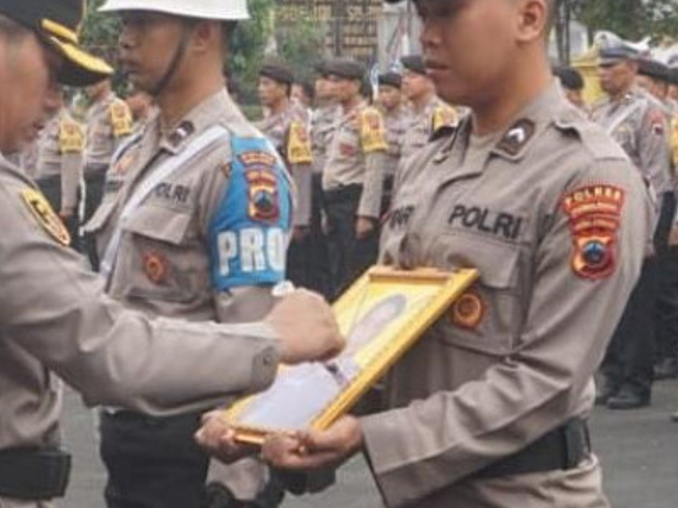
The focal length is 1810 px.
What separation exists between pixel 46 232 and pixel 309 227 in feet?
40.2

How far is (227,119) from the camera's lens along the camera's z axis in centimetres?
369

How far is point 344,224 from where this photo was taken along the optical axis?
47.3 ft

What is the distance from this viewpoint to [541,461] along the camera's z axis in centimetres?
286

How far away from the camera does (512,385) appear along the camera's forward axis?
2.76 metres

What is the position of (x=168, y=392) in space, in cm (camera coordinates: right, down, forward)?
(-25, 20, 261)

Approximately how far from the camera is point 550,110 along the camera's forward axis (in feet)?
9.70

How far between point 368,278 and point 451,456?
38 centimetres

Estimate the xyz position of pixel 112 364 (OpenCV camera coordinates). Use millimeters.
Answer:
(-320, 157, 2561)

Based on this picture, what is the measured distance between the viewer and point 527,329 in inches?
111

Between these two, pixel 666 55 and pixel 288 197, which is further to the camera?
pixel 666 55

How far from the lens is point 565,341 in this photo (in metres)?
2.78

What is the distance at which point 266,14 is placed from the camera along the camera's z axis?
29.0 metres

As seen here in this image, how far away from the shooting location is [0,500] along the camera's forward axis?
8.54 ft

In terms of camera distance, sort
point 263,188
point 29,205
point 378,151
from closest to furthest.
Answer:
point 29,205
point 263,188
point 378,151

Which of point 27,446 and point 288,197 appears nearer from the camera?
point 27,446

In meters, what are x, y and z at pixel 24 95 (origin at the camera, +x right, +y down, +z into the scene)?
(-0.47, -0.24, 2.69)

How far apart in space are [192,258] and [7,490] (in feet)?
3.42

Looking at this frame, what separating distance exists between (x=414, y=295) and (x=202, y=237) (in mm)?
829

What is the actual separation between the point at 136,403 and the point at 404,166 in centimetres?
94

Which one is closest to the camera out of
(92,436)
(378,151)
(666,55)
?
(92,436)

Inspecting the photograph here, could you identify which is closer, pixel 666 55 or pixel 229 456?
pixel 229 456

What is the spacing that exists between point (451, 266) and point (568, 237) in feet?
0.72
